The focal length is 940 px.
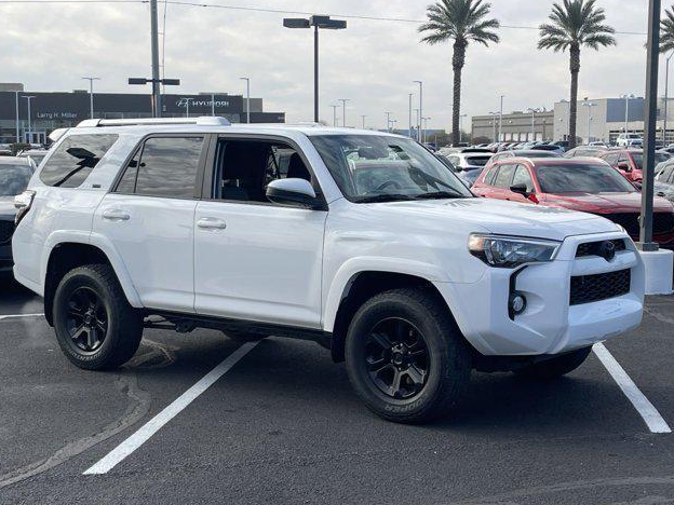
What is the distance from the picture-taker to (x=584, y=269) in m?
5.56

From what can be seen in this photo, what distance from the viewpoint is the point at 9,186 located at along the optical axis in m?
12.6

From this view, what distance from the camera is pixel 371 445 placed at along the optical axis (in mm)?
5393

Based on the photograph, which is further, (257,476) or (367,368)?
(367,368)

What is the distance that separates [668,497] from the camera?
453 centimetres

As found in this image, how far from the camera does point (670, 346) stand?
8.13 meters

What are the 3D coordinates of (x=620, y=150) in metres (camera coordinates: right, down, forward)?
(6.72, -2.42, 22.16)

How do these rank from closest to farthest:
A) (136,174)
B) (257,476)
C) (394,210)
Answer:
(257,476), (394,210), (136,174)

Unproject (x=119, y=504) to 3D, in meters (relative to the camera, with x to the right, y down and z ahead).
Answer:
(-1.05, 1.22, 4.52)

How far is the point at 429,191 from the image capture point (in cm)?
656

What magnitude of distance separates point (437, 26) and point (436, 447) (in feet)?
139

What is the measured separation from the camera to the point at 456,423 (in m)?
5.82

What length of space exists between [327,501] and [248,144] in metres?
3.02

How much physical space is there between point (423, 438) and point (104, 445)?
1.87 m

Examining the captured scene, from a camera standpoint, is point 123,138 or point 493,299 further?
point 123,138

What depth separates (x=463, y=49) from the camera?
46.4 metres

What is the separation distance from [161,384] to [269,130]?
80.4 inches

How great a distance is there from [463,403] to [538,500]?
1799 millimetres

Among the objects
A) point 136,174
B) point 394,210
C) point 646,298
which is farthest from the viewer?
point 646,298

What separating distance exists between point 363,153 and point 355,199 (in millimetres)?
570

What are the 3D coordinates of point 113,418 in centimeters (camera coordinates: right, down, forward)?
(-143, 106, 600)

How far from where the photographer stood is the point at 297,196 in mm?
5907

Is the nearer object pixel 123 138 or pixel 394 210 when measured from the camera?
pixel 394 210
